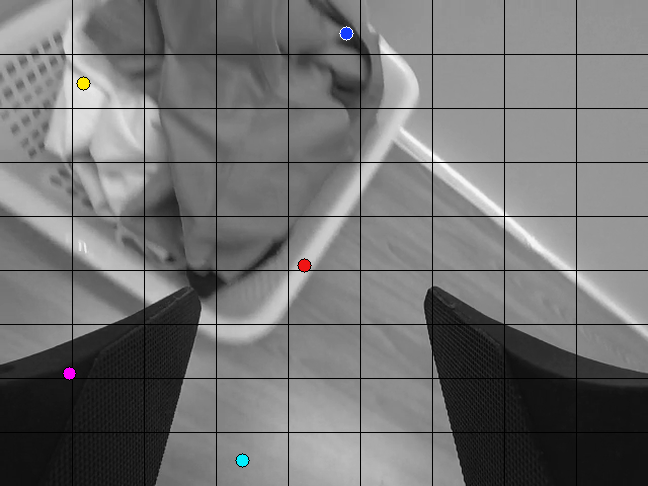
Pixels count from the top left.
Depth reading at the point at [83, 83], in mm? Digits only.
296
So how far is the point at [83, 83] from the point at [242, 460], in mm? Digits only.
330
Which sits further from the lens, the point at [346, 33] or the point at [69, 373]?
point at [346, 33]
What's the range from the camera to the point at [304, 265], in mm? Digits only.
303
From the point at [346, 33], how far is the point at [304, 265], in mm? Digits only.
181
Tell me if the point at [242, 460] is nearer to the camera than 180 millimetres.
No
